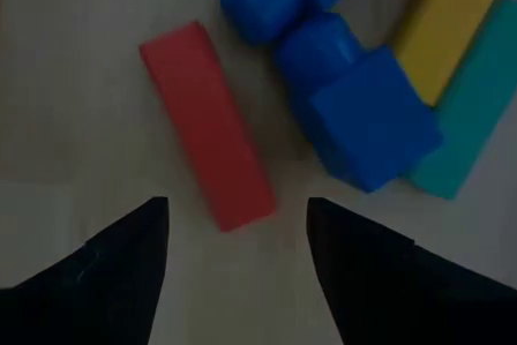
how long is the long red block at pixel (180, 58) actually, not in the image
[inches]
2.9 in
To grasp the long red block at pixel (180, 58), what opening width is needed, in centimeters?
2.3 cm
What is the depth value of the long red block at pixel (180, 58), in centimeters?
13.1 cm
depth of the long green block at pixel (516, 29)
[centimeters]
13.5 cm
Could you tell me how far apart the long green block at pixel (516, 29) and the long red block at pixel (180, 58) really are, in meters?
0.123 m
